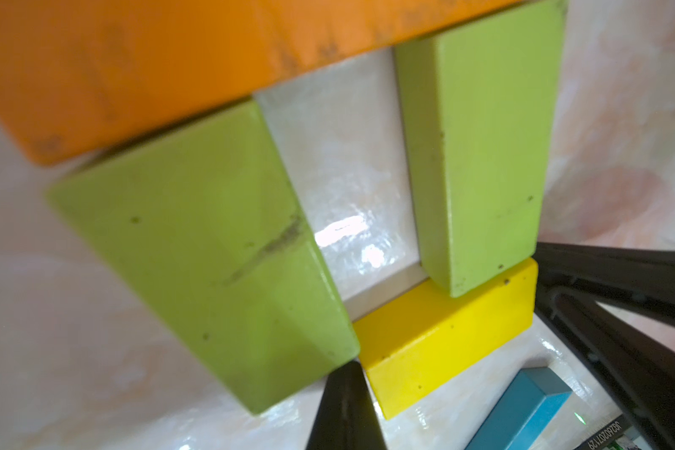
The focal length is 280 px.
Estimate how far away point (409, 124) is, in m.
0.06
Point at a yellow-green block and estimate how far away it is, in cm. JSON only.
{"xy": [476, 75], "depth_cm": 5.1}
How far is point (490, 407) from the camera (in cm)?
15.4
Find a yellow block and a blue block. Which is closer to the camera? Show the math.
Yellow block: pixel (429, 334), depth: about 7.9 cm
Blue block: pixel (536, 394), depth: about 14.2 cm
Comparison: 7.9 < 14.2
Closer: yellow block
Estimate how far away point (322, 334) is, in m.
0.06
